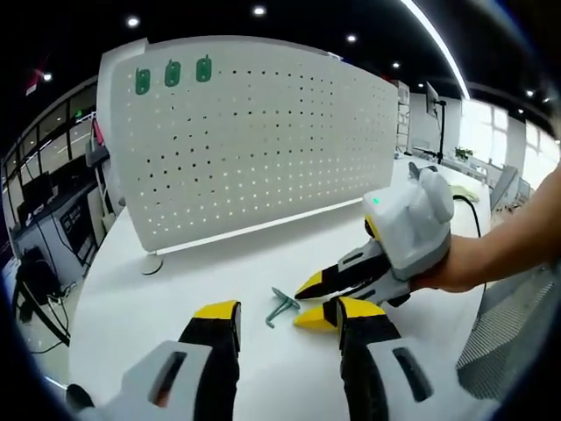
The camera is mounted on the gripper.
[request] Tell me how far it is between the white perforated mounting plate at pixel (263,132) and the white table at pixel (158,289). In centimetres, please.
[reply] Straight line: 32.0cm.
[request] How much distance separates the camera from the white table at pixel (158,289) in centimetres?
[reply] The white table at pixel (158,289) sits about 22.4cm away.
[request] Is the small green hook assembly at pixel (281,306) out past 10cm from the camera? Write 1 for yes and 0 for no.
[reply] 1
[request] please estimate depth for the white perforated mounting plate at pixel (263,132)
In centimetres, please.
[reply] Its depth is about 30.5cm.
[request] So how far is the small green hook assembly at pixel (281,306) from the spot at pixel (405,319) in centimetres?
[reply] It comes to 16.6cm.
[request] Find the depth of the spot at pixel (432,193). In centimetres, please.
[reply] Somewhere near 9.6cm.
